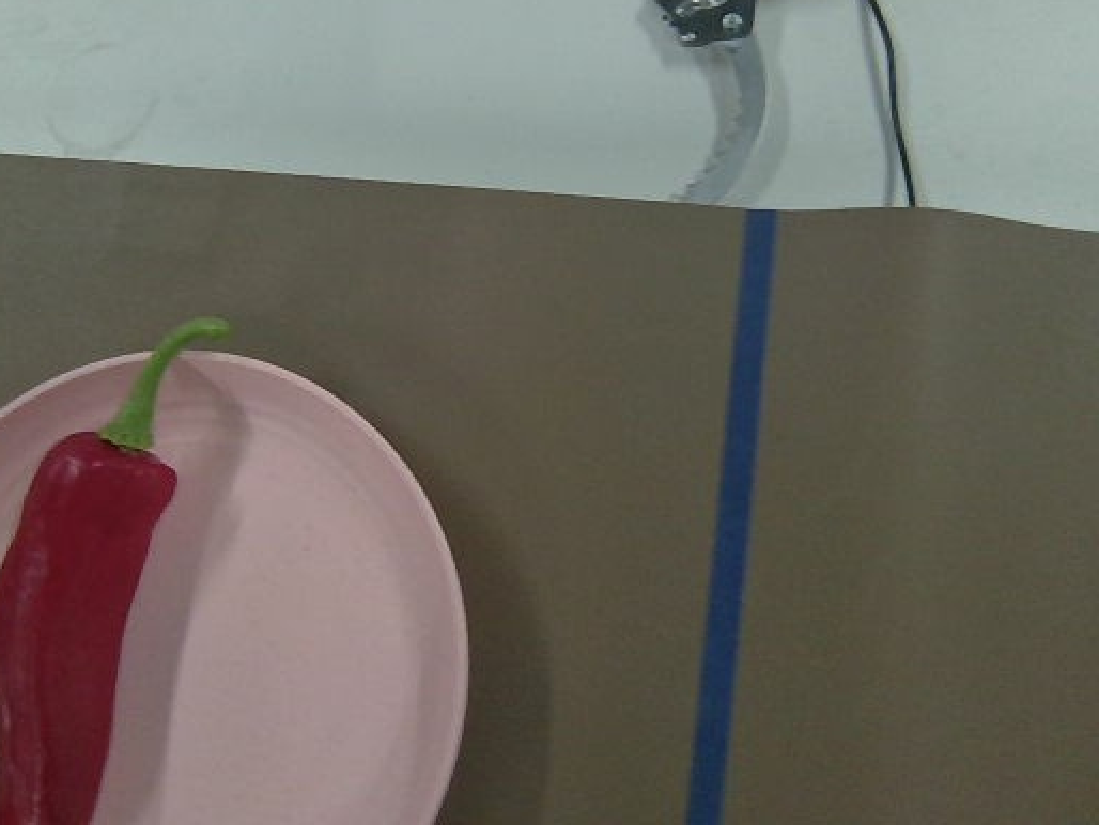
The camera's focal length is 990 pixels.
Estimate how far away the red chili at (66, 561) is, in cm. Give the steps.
True size ≈ 4.0 cm
Opposite edges: (10, 546), (138, 581)
Size in the image = √((138 − 10)² + (581 − 546)²) = 133 px
Depth = focal length × true size ÷ size in the image = 990 × 4.0 ÷ 133 = 29.8 cm
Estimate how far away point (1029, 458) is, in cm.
30.3
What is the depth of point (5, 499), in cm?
33.9
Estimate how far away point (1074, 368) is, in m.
0.31
